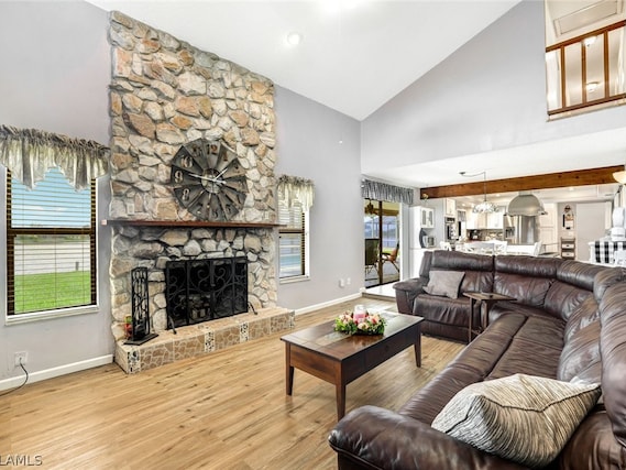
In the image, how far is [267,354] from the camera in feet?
11.1

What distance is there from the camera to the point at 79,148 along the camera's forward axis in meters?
2.98

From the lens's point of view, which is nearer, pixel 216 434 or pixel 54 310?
pixel 216 434

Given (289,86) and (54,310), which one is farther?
(289,86)

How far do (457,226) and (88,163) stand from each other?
30.0 ft

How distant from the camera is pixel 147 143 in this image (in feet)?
11.4

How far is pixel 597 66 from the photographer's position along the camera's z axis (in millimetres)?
6028

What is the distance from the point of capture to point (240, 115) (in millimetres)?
4290

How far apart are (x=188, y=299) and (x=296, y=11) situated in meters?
3.57

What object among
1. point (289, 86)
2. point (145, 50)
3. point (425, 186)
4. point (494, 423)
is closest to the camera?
point (494, 423)

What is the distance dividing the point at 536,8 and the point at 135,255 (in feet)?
20.3

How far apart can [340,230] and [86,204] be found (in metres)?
3.82

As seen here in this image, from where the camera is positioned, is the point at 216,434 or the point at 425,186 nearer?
the point at 216,434

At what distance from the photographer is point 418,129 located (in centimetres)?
547

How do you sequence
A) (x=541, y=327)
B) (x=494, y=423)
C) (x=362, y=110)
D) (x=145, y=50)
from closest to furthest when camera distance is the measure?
(x=494, y=423) → (x=541, y=327) → (x=145, y=50) → (x=362, y=110)

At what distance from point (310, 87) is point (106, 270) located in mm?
3817

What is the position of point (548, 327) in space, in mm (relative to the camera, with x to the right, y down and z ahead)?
(2085, 818, 2770)

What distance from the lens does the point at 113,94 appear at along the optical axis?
3.25 m

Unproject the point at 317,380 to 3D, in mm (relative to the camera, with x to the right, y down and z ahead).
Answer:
(41, 1295, 2810)

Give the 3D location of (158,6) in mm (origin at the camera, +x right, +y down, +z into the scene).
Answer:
(-1598, -2377, 3288)

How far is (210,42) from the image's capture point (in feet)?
12.6

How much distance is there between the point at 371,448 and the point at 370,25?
4.65m

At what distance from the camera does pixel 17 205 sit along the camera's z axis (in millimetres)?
2776
